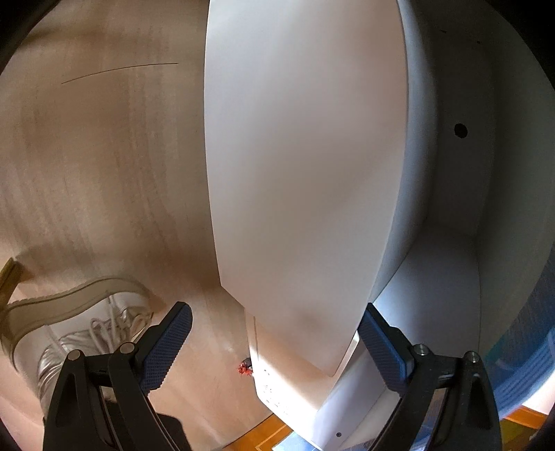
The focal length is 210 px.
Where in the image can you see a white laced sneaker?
(80, 323)

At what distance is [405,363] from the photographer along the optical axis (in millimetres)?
58

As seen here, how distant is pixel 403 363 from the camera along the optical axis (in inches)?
2.29

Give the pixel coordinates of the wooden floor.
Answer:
(104,156)

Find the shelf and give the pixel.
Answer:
(434, 278)

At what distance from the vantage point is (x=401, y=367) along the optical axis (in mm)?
58
